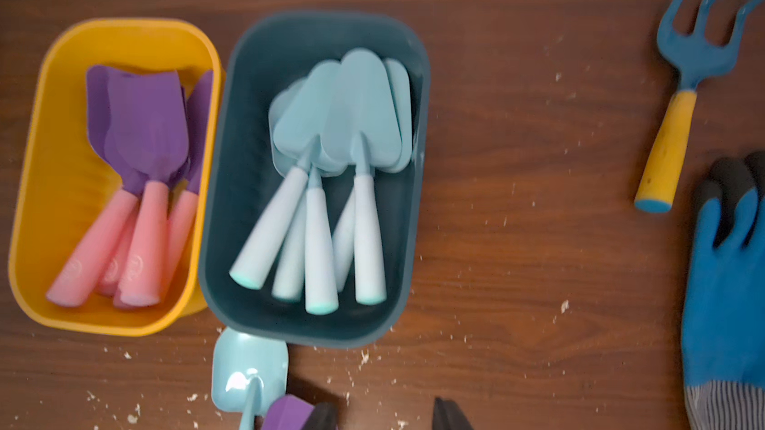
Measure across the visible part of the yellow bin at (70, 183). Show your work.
Actual size ~ 24.0 cm
Edge pixels: (103, 333), (128, 19)
Size in the image = sqrt((128 - 103)**2 + (333 - 19)**2) = 315 px
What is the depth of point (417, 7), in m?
0.322
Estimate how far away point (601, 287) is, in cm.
28.2
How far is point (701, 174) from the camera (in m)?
0.284
